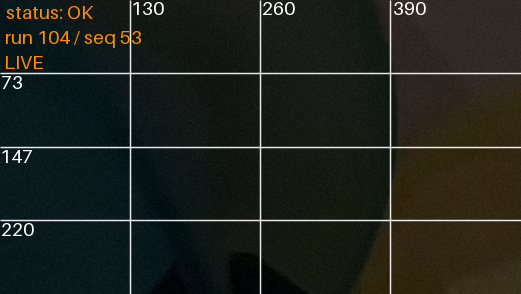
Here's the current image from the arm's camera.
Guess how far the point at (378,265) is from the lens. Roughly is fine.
0.23 m
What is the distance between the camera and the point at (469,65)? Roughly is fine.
0.24 m
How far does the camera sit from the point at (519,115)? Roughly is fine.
0.24 m
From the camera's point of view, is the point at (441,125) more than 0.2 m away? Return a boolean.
True
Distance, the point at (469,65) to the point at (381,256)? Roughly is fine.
0.07 m
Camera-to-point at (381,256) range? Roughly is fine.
0.23 m
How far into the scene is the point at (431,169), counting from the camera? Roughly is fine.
0.23 m
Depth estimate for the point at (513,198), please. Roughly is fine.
0.24 m
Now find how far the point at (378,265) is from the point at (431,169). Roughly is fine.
0.04 m
